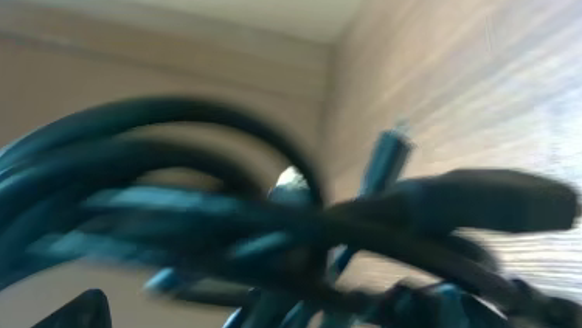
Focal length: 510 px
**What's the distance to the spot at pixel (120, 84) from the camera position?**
Approximately 0.887 m.

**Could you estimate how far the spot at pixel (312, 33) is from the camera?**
It's about 0.898 m away.

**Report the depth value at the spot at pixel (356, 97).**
Around 0.726 m.

